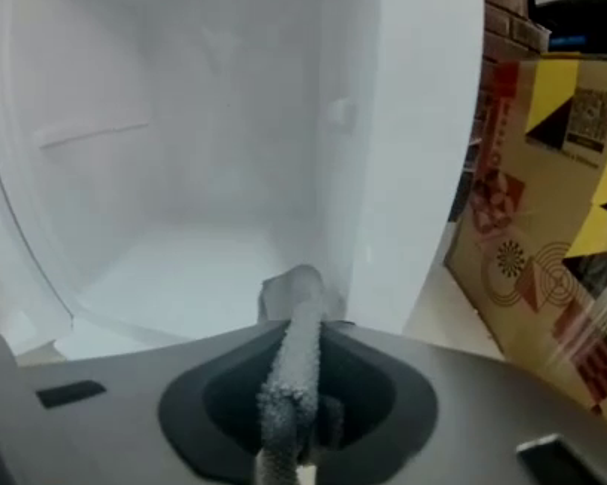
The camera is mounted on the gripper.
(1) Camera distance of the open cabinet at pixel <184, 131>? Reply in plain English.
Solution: The open cabinet at pixel <184, 131> lies at roughly 20.8 cm from the camera.
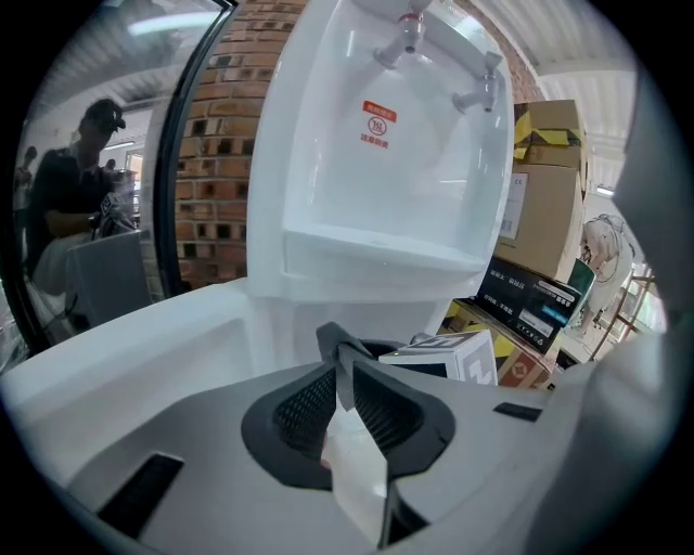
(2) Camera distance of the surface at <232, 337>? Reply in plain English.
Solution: The surface at <232, 337> lies at roughly 11.6 cm from the camera.
